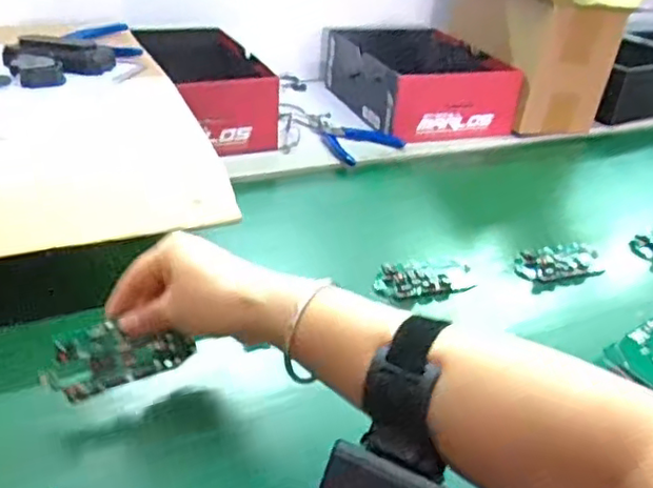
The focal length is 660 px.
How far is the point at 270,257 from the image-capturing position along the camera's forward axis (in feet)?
3.285

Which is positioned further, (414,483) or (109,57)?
(109,57)

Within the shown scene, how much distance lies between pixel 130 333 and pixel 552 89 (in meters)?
0.657

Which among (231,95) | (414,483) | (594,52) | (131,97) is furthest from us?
(594,52)

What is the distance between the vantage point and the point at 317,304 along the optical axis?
359 millimetres

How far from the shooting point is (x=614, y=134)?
3.009 feet

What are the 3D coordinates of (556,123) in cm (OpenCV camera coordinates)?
(31.5, -16.5, 90.2)

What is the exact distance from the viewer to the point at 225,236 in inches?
38.59

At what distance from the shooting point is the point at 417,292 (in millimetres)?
578

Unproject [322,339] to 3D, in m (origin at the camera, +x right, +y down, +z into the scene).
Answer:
(-0.002, 0.051, 0.355)

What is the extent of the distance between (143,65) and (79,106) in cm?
10.9

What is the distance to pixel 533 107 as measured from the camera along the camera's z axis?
0.878 meters

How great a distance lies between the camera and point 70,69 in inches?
25.81

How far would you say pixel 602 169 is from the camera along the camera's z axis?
96.9cm

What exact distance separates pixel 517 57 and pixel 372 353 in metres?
0.631

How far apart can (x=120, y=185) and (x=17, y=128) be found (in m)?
0.116

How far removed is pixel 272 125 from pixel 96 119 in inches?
8.70

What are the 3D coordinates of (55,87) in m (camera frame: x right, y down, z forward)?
(-0.261, -0.151, 0.636)

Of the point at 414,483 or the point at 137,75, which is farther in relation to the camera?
the point at 137,75

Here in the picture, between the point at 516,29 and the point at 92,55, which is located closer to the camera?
the point at 92,55

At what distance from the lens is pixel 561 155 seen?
0.956 meters

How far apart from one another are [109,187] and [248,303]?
0.249 meters

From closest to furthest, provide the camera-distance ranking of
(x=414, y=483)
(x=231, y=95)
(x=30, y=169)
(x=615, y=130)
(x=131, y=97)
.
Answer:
1. (x=414, y=483)
2. (x=30, y=169)
3. (x=131, y=97)
4. (x=231, y=95)
5. (x=615, y=130)
